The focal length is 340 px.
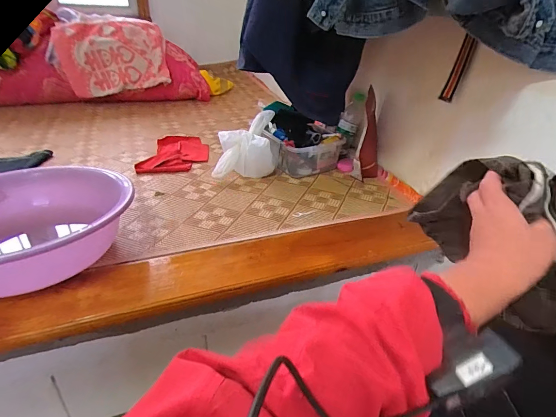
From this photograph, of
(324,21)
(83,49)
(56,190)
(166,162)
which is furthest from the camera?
(83,49)

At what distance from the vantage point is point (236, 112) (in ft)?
4.861

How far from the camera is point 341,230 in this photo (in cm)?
79.2

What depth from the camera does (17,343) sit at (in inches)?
21.61

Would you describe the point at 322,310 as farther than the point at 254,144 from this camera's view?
No

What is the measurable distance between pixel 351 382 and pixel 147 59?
5.296ft

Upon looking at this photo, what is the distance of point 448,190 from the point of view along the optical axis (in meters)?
0.448

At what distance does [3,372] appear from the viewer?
2.667 ft

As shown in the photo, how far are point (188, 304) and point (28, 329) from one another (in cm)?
25.1

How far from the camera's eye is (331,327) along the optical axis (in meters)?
0.264

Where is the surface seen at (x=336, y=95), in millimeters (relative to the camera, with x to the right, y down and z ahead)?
(161, -313, 931)

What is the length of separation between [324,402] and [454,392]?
3.99 inches

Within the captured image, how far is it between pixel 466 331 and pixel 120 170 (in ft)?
2.958

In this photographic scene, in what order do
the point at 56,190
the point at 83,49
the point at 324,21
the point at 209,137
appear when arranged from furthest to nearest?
1. the point at 83,49
2. the point at 209,137
3. the point at 56,190
4. the point at 324,21

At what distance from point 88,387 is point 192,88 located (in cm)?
123.6

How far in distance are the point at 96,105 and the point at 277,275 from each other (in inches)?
49.46

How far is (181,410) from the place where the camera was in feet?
0.666

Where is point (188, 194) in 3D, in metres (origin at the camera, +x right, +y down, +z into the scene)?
(-0.239, -0.037, 0.895)

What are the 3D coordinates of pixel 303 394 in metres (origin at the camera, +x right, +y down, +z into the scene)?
(0.017, 0.128, 0.232)

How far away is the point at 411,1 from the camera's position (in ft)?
1.720

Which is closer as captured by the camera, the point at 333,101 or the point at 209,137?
the point at 333,101

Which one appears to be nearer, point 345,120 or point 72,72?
point 345,120

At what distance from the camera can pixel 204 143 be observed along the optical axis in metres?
1.175
